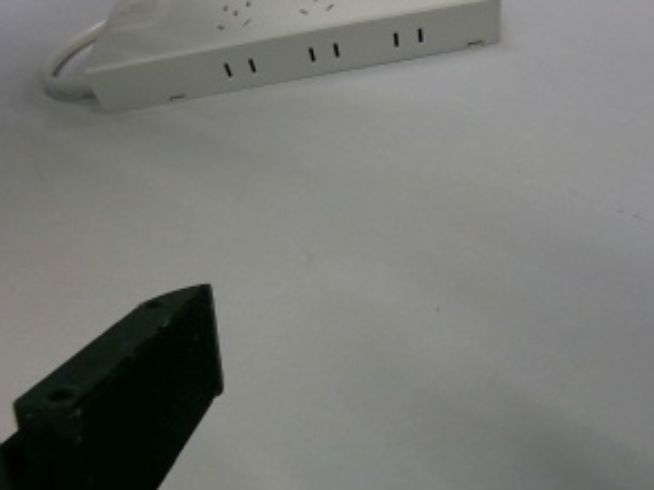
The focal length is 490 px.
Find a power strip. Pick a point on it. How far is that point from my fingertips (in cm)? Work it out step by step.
Where the fingertips would meet: pixel (438, 296), depth ≈ 11.2 cm
Power strip: pixel (182, 50), depth ≈ 24.0 cm
Ahead = object depth − fingertip depth = 24.0 − 11.2 = 12.8 cm
Right of the fingertips ≈ -11.7 cm
Down from the fingertips ≈ -11.5 cm
Distance = √(ahead² + right² + down²) = √(12.8² + (-11.7)² + (-11.5)²) = 20.8 cm
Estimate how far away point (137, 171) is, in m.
0.222
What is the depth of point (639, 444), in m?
0.125
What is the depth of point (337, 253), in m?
0.177
